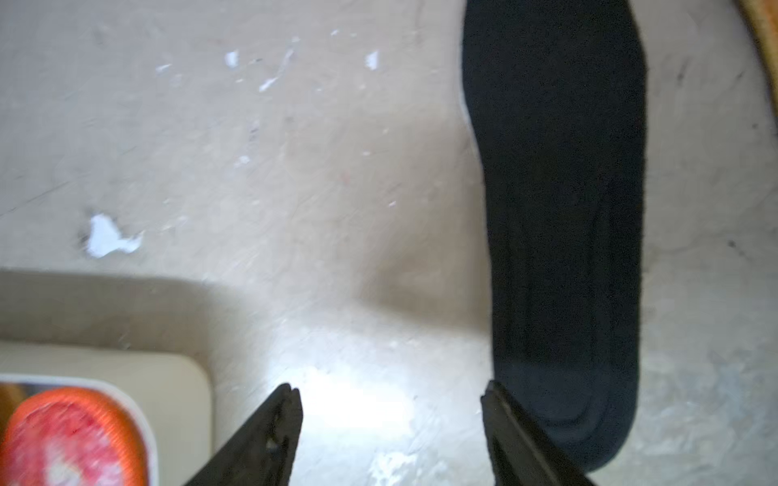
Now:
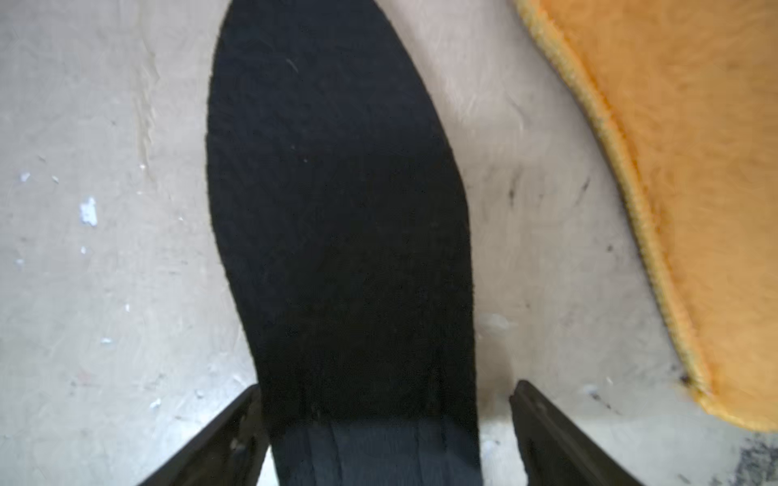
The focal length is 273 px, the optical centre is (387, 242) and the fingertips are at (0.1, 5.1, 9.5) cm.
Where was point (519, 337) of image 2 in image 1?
[674, 187]
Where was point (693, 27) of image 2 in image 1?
out of view
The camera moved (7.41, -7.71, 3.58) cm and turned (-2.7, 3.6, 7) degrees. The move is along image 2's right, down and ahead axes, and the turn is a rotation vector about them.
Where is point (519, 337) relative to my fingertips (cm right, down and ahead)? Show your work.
Match in image 1: (674, 187)
Lens distortion: small
With the camera's turn undone = (674, 187) rotated by (2.7, -3.6, -7) degrees = (635, 145)
Shift in y = 145 − 337 = -192 px
Pixels from centre = 145 − 242 = -97 px
Depth = (focal length × move down − pixels from centre × move ahead) ÷ shift = (273 × (-7.71) − (-97) × 3.58) ÷ (-192) = (-2104.83 − (-347.26)) ÷ (-192) = -1757.57 ÷ (-192) = 9.2 cm
Right of the camera ≈ 4.4 cm
Down from the camera ≈ 2.9 cm
Offset = (right, down, depth) − fingertips = (4.4, 2.9, 9.2) − (0.1, 5.1, 9.5) = (4.3, -2.2, -0.3) cm
Would closing now pinch that exact spot? no
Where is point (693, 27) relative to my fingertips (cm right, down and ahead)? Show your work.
Match in image 1: out of view, so can't triangulate
Estimated depth ≈ 7.9 cm
Right of the camera ≈ 9.0 cm
Down from the camera ≈ -5.9 cm
Offset = (right, down, depth) − fingertips = (9.0, -5.9, 7.9) − (0.1, 5.1, 9.5) = (8.9, -11.0, -1.6) cm
Would closing now pinch that exact spot? no
